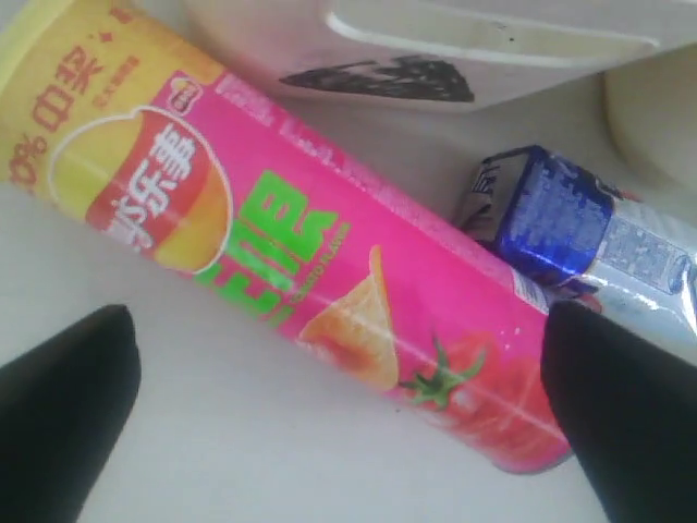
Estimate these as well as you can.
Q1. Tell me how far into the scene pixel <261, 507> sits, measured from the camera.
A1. 229 mm.

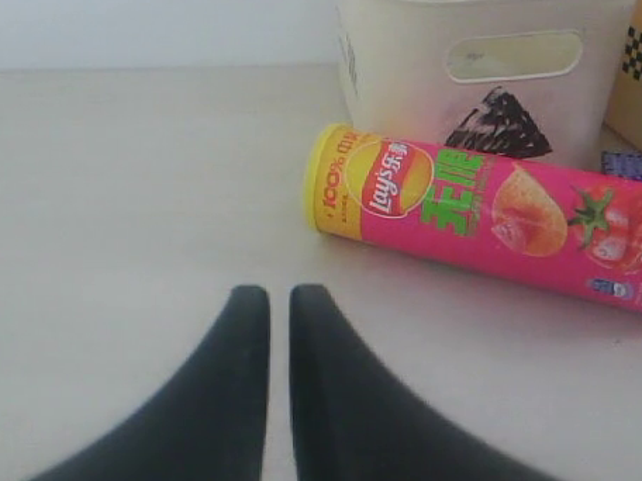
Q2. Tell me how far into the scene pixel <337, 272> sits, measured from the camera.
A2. 430 mm.

